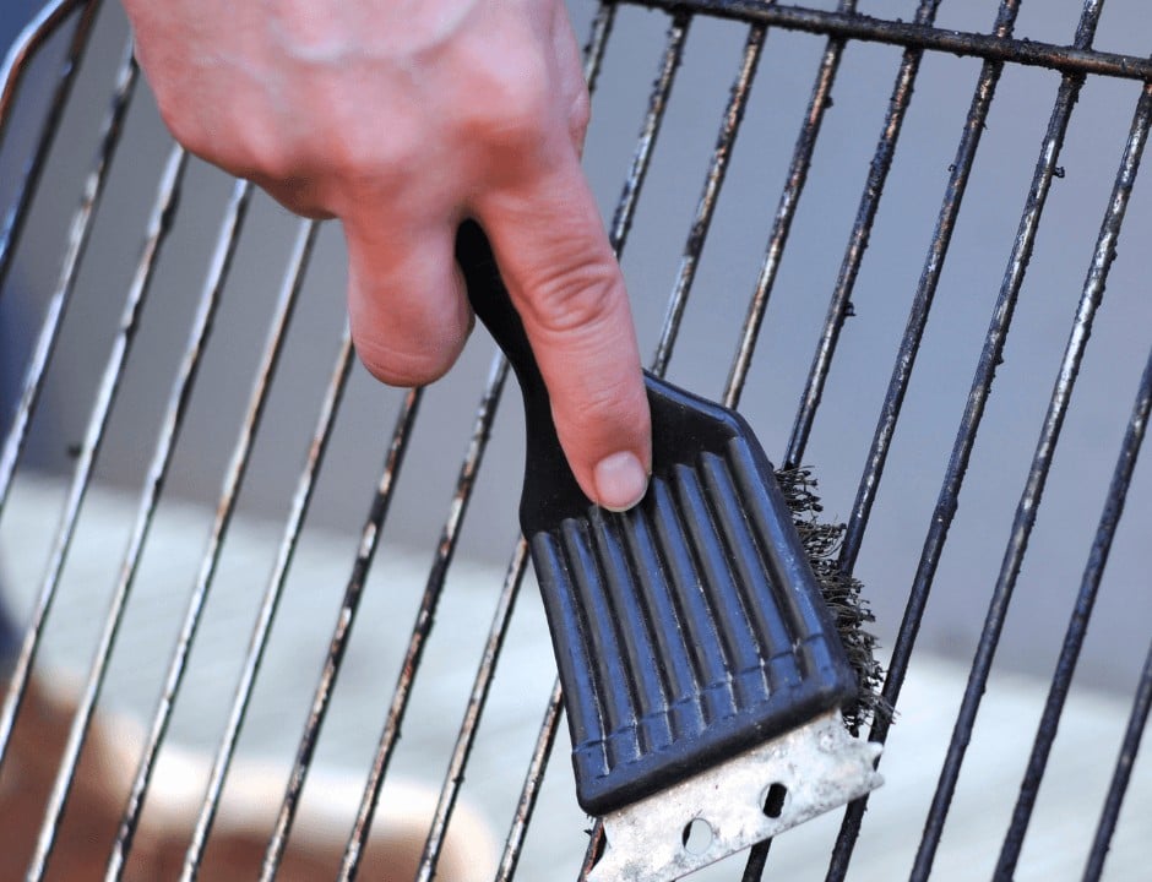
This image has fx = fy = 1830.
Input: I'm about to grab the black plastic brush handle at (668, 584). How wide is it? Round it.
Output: ~6 centimeters
